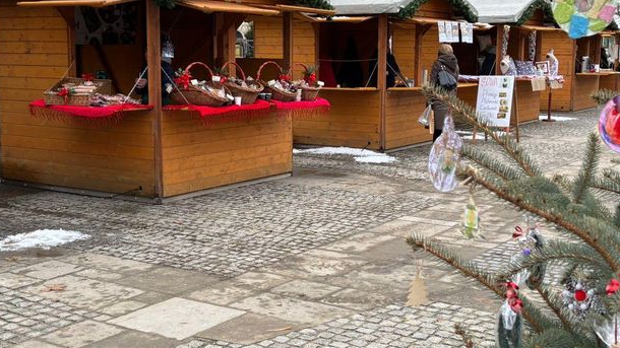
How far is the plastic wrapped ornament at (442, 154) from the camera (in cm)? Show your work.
Endpoints: (449, 115), (439, 192)
Physical span ≈ 22.5 cm
Span in pixels = √((449 − 439)² + (192 − 115)²) = 78 px
Focal length ≈ 810 px
Distance from the camera = focal length × physical span / span in pixels = 810 × 22.5 / 78 = 233.7 cm
